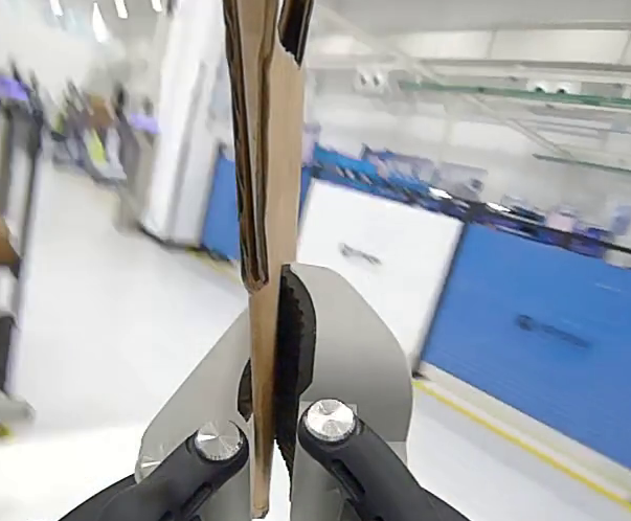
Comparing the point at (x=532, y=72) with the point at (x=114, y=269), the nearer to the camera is the point at (x=114, y=269).
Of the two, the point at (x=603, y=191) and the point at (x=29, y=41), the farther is the point at (x=29, y=41).
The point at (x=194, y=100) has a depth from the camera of 454cm.
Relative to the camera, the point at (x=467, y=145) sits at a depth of 504cm.
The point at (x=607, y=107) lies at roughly 461cm from the camera.
